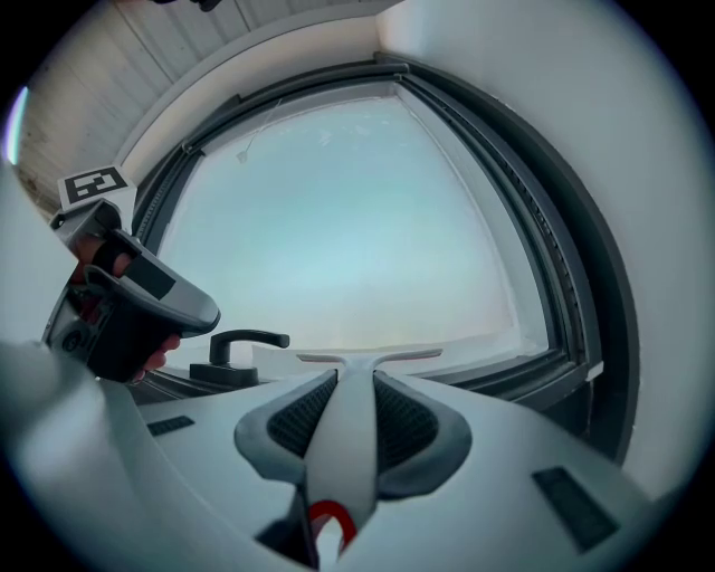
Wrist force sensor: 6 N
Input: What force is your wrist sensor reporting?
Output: 6 N
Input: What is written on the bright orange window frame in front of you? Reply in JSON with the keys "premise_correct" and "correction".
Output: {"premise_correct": false, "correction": "The window frame is dark grey or black, not bright orange, and no writing can be made out on it."}
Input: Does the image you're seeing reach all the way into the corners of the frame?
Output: No, the wide fisheye view is round, so the corners of the frame are black.
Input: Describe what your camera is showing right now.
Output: A gripper's jaws point towards a dark-framed window with a pale, hazy pane, while a hand on the left holds a grey and black device with a black-and-white square marker.
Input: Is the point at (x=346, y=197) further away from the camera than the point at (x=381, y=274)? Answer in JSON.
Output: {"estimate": true}
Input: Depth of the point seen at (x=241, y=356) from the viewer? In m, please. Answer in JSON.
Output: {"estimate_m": 0.185}
